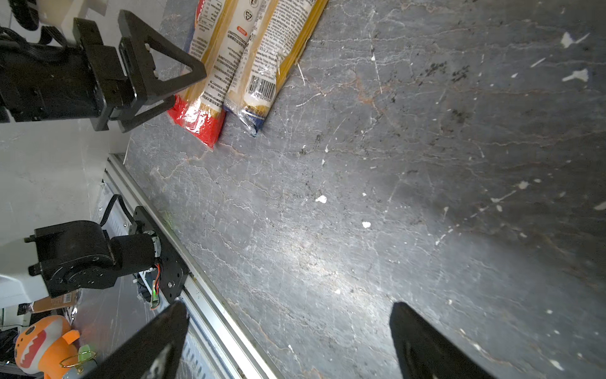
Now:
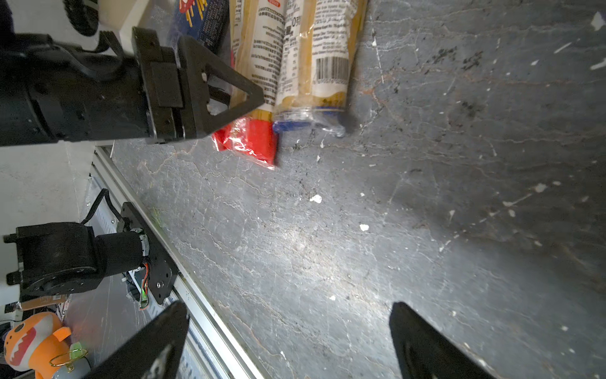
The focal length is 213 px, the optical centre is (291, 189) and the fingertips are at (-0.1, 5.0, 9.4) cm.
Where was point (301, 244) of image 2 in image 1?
[307, 242]
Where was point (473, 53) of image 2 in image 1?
[461, 67]
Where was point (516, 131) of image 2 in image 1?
[500, 135]
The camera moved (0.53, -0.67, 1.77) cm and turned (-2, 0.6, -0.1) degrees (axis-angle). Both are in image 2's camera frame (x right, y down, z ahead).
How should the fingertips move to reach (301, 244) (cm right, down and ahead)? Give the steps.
Same point in image 1: (307, 242)
Lens distortion: small
Corrected for the turn = (307, 242) rotated by (2, -0.6, 0.1) degrees = (305, 234)
Shift in y = 234 - 244 = -10 px
Pixels from centre = 234 - 189 = 45 px
Depth = (focal length * move down - pixels from centre * move ahead) / shift = (213 * (-0.67) - 45 * 1.77) / (-10) = (-142.71 - 79.65) / (-10) = -222.36 / (-10) = 22.2 cm
Right of the camera: about 1.0 cm
Down from the camera: about 5.5 cm
Offset = (right, down, depth) - fingertips = (1.0, 5.5, 22.2) - (-0.1, 5.0, 9.4) = (1.1, 0.5, 12.8) cm
If I closed now, would that point be between the fingertips? no
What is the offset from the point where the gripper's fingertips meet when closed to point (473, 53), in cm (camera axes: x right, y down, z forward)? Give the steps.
Same point in image 1: (461, 67)
Lens distortion: small
Corrected for the turn = (461, 67) rotated by (2, -0.6, 0.1) degrees = (461, 58)
Shift in x = 461 - 473 = -12 px
Pixels from centre = 461 - 291 = 170 px
Depth = (focal length * move right - pixels from centre * move ahead) / shift = (213 * 0.53 - 170 * 1.77) / (-12) = (112.89 - 300.9) / (-12) = -188.01 / (-12) = 15.7 cm
Right of the camera: about 13.5 cm
Down from the camera: about -9.4 cm
Offset = (right, down, depth) - fingertips = (13.5, -9.4, 15.7) - (-0.1, 5.0, 9.4) = (13.6, -14.4, 6.3) cm
If I closed now, would that point be between the fingertips? no
